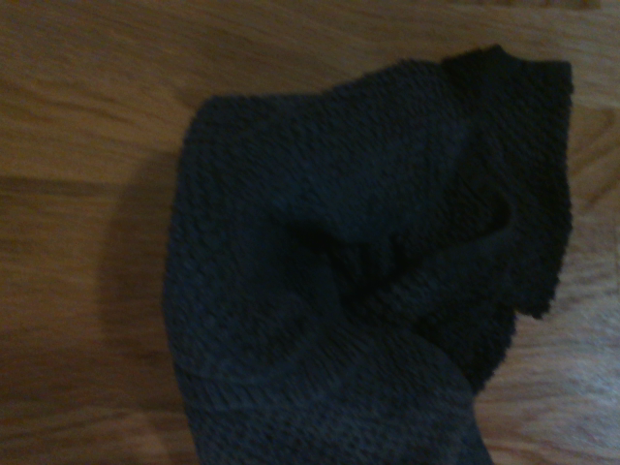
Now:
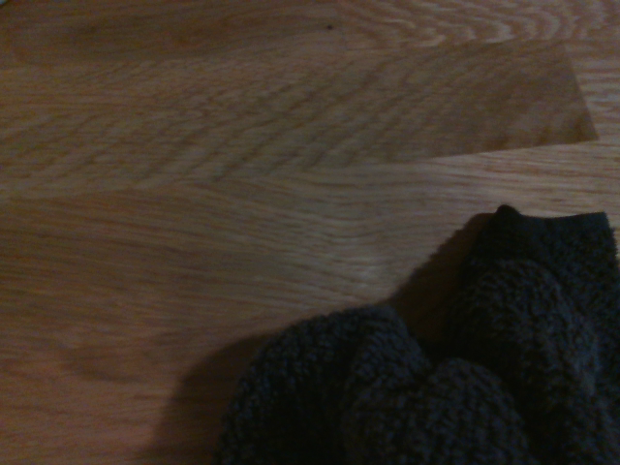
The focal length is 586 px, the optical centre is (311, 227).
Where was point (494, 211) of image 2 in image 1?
[485, 47]
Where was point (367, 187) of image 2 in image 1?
[391, 19]
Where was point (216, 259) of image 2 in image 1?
[272, 50]
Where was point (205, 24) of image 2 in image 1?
out of view
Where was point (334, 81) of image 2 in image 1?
out of view
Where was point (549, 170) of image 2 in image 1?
[546, 28]
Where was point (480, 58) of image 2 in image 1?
out of view
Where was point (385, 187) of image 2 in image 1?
[404, 21]
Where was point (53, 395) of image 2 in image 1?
[162, 110]
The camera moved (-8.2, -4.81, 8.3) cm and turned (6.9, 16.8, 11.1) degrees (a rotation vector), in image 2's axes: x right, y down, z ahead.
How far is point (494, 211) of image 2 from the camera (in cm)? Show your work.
Same point in image 1: (485, 47)
Lens distortion: small
With the camera's turn undone = (485, 47) rotated by (-6.9, -16.8, -11.1) degrees = (278, 115)
Shift in x = 278 - 494 = -216 px
Pixels from centre = 278 - 311 = -33 px
Depth = (focal length × move right - pixels from centre × move ahead) / shift = (586 × (-8.2) - (-33) × 8.3) / (-216) = (-4805.2 - (-273.9)) / (-216) = -4531.3 / (-216) = 21.0 cm
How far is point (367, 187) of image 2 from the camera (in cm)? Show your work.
Same point in image 1: (391, 19)
Lens distortion: small
With the camera's turn undone = (391, 19) rotated by (-6.9, -16.8, -11.1) degrees = (185, 99)
Shift in x = 185 - 367 = -182 px
Pixels from centre = 185 - 311 = -126 px
Depth = (focal length × move right - pixels from centre × move ahead) / shift = (586 × (-8.2) - (-126) × 8.3) / (-182) = (-4805.2 - (-1045.8)) / (-182) = -3759.4 / (-182) = 20.7 cm
